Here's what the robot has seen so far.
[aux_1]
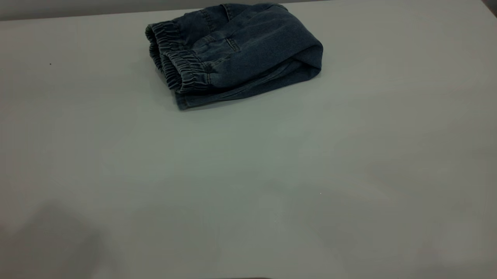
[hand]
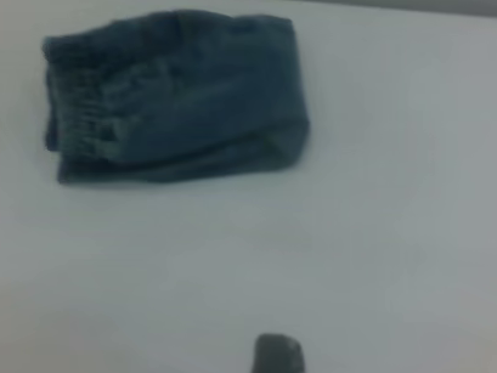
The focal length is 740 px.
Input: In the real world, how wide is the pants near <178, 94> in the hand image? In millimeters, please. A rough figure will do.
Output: 259
